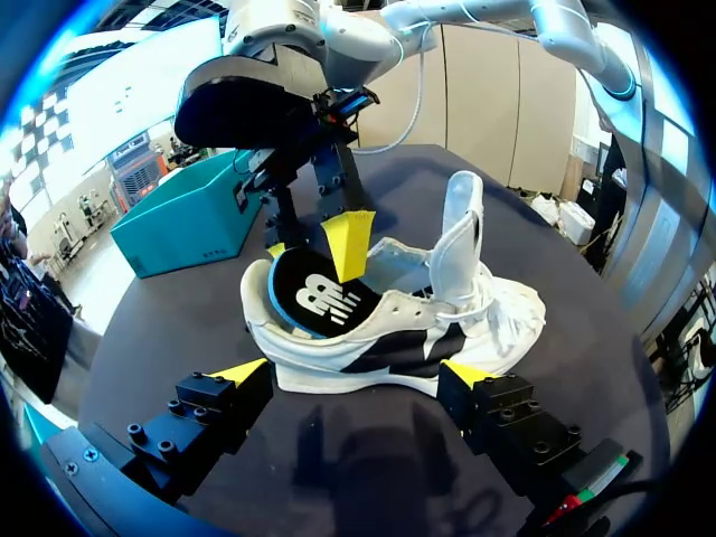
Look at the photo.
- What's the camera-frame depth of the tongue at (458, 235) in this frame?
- From the lens, the tongue at (458, 235) is about 4.0 inches away.
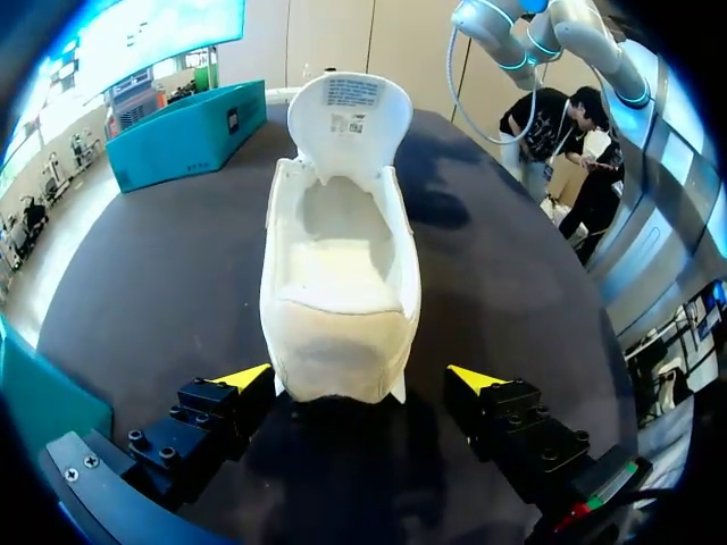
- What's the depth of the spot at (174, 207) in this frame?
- From the lens, the spot at (174, 207) is about 11.2 inches away.
